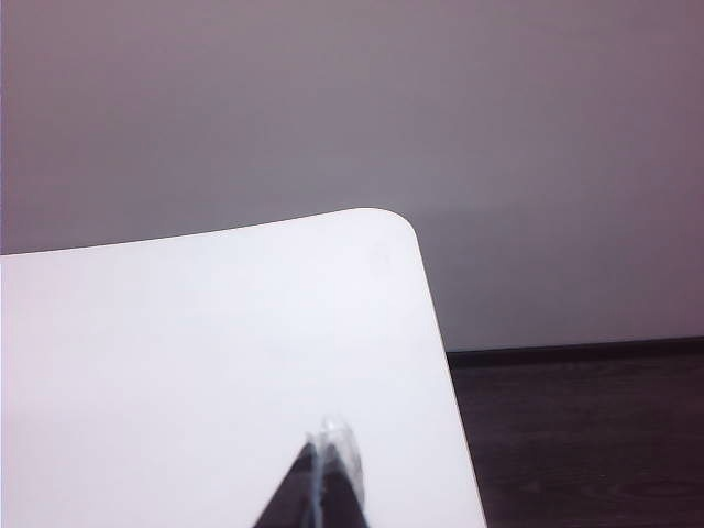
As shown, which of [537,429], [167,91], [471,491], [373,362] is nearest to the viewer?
[471,491]

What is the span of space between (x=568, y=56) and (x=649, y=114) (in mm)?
172

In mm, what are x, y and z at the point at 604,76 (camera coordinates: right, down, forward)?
(348, -263, 712)

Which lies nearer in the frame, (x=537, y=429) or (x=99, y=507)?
(x=99, y=507)

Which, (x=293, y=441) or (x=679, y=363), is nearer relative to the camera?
(x=293, y=441)

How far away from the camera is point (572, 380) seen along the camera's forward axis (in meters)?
1.128

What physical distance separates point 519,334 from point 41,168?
3.092 feet

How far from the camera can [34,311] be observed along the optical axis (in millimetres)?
401

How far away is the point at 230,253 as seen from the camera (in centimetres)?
44.1

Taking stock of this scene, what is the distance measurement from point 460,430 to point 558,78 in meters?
0.591

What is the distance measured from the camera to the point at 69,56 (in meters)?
0.670

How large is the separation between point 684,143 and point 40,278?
88.5cm

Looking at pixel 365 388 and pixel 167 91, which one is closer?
pixel 365 388

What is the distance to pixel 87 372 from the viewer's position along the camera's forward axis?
350mm

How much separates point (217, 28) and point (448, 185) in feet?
1.359

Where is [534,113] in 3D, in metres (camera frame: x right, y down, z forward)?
(0.261, -0.221, 0.747)

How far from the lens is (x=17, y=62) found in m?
0.672

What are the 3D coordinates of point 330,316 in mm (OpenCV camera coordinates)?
(-21, 41, 378)

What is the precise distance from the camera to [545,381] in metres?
1.131

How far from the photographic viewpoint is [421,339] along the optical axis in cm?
35.6

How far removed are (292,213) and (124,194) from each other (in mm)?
271

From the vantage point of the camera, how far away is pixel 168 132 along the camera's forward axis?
0.749m

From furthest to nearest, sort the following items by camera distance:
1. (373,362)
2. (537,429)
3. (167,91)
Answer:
(537,429)
(167,91)
(373,362)
